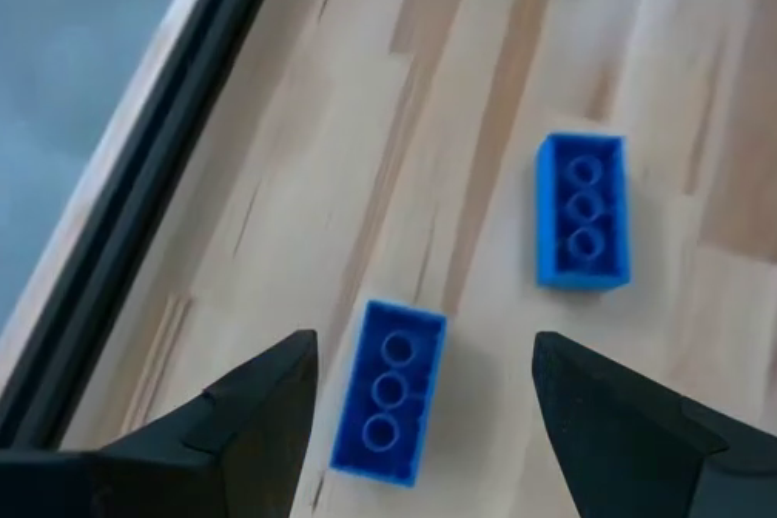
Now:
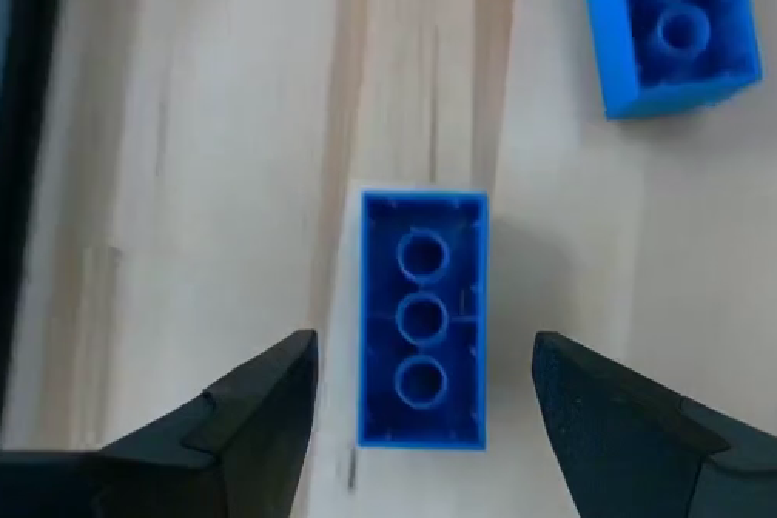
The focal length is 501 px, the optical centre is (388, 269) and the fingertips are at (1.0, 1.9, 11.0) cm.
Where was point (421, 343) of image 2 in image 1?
[386, 406]
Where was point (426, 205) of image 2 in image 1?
[407, 317]
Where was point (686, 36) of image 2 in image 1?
[590, 246]
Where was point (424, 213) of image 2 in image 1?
[405, 322]
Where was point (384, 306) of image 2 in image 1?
[366, 378]
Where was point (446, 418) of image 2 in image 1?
[391, 462]
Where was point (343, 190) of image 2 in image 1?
[354, 293]
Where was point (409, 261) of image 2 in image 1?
[388, 351]
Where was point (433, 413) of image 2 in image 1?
[384, 456]
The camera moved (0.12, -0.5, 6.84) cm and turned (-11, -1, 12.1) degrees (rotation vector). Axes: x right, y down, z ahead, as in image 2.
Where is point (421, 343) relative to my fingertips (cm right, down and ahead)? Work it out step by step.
Same point in image 1: (386, 406)
Lens distortion: small
Without the rotation = (386, 406) rotated by (11, 1, -12.1) degrees = (413, 304)
Disparity in y = 304 - 343 = -39 px
Pixels from centre = 304 - 269 = 35 px
Depth = (focal length * move down - pixels from centre * move ahead) / disparity = (501 * (-0.5) - 35 * 6.84) / (-39) = (-250.5 - 239.4) / (-39) = -489.9 / (-39) = 12.6 cm
Right of the camera = (x - centre x) * depth / focal length = (421 - 388) * 12.6 / 501 = 0.8 cm
Down from the camera = (y - centre y) * depth / focal length = (343 - 269) * 12.6 / 501 = 1.9 cm
From the fingertips = (right, down, depth) - fingertips = (0.8, 1.9, 12.6) - (1.0, 1.9, 11.0) = (-0.2, 0.0, 1.6) cm
Between the fingers? maybe
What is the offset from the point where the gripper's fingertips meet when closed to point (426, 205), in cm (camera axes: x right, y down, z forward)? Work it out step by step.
Same point in image 1: (407, 317)
Lens distortion: small, but there's too little parallax to triangulate reliably
Estimated depth: about 12.6 cm
Right of the camera = (x - centre x) * depth / focal length = (426 - 388) * 12.6 / 501 = 1.0 cm
Down from the camera = (y - centre y) * depth / focal length = (205 - 269) * 12.6 / 501 = -1.6 cm
From the fingertips = (right, down, depth) - fingertips = (1.0, -1.6, 12.6) - (1.0, 1.9, 11.0) = (0.0, -3.5, 1.6) cm
Between the fingers? no
